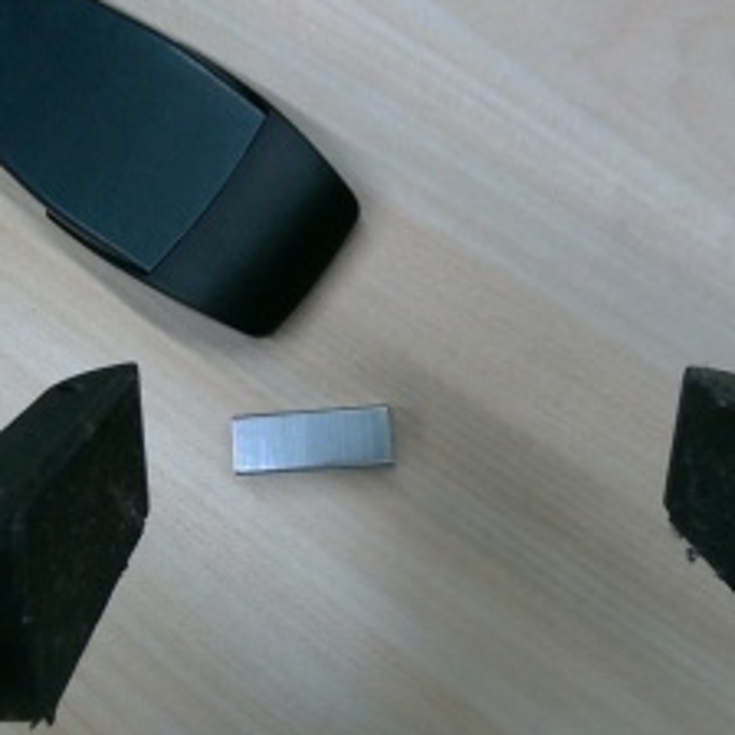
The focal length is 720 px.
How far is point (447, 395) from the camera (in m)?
0.16
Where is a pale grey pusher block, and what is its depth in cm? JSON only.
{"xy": [342, 434], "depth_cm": 14.9}
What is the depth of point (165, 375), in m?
0.17
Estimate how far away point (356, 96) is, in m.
0.17
